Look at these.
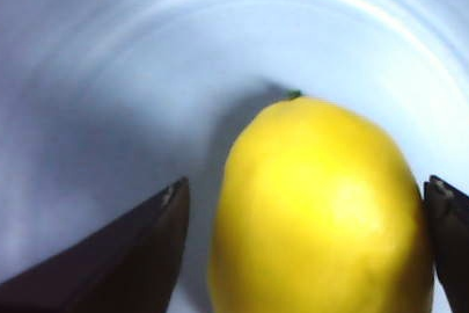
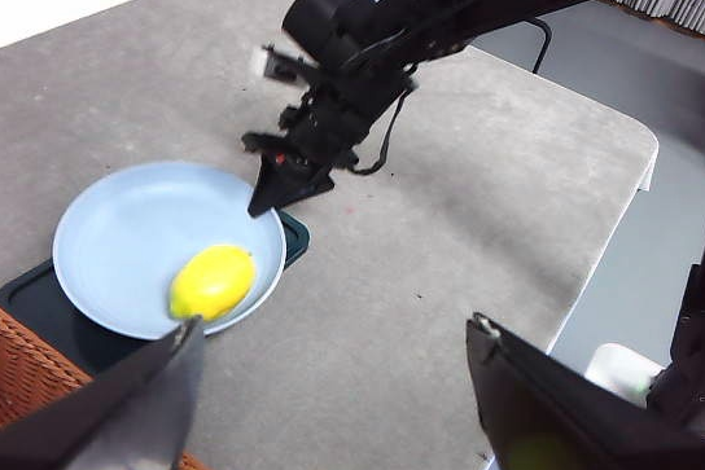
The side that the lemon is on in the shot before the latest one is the right.
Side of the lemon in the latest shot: left.
